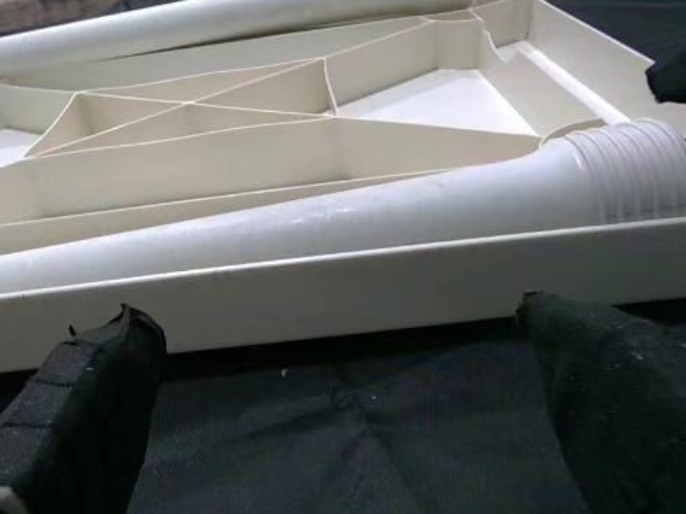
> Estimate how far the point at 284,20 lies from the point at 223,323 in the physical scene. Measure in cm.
30 cm
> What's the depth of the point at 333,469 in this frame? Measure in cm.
16 cm
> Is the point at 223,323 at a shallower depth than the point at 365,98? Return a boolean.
true
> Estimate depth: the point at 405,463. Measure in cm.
16 cm
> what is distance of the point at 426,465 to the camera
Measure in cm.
16 cm
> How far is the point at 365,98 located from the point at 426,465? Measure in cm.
29 cm
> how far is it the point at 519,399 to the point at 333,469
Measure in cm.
6 cm
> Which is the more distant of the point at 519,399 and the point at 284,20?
the point at 284,20
